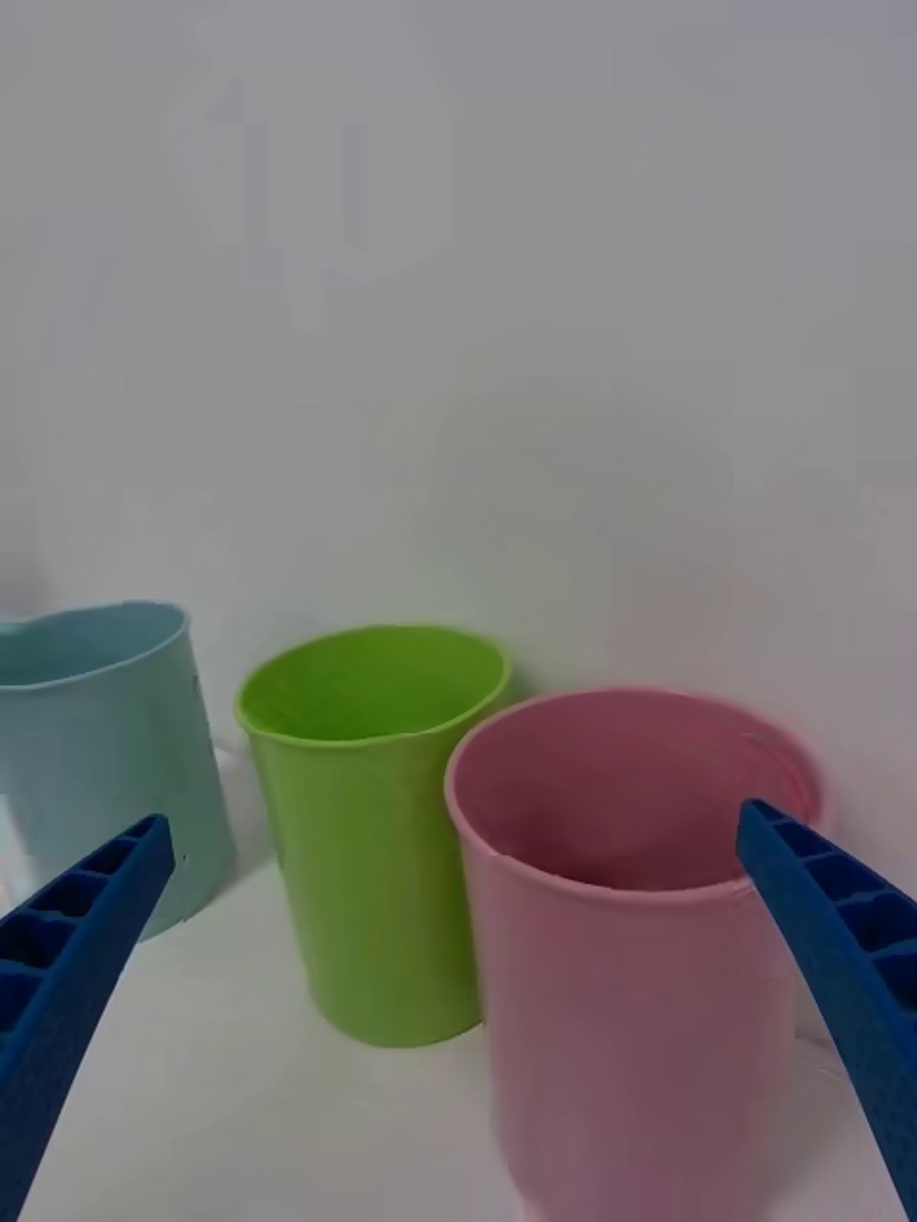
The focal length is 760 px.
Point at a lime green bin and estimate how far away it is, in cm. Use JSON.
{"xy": [373, 860], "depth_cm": 40.8}
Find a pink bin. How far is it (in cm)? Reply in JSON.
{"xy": [633, 993], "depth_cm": 28.3}
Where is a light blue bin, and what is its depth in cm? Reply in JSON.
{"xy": [96, 747], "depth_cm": 51.1}
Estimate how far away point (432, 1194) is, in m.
0.381
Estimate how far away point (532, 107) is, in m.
0.379
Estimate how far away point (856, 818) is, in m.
0.386
